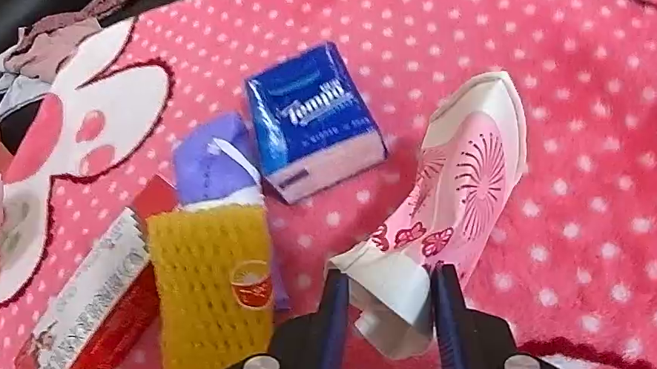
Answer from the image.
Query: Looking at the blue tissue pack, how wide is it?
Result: about 5.2 cm
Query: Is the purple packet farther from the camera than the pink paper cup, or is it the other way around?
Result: the purple packet
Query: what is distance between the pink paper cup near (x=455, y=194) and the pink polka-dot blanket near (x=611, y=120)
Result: about 10.9 cm
